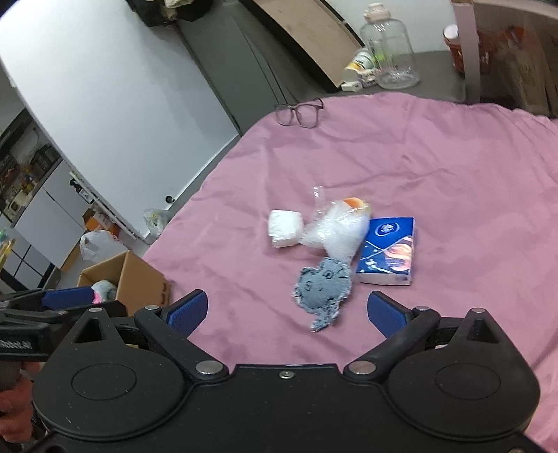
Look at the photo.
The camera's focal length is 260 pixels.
**The spot at pixel column 436, row 339 is how far from the camera, in centimetres?**
7.7

**Between the spot at pixel column 174, row 162 and the spot at pixel column 136, row 98, which is further from where the shot was taken?**
spot at pixel column 174, row 162

**I'd like to know the distance between the spot at pixel column 436, row 339 and the spot at pixel column 485, row 165. (Unit: centimetres)**
29.9

**At what distance from the camera does the spot at pixel column 206, row 141 appear, in centimetres?**
151.8

**Estimate the distance between the camera and the spot at pixel column 464, row 55. (Unit: centimetres)**
36.7

**Give me the range from the camera to the spot at pixel column 310, row 354. (Unit: centimetres)**
22.6

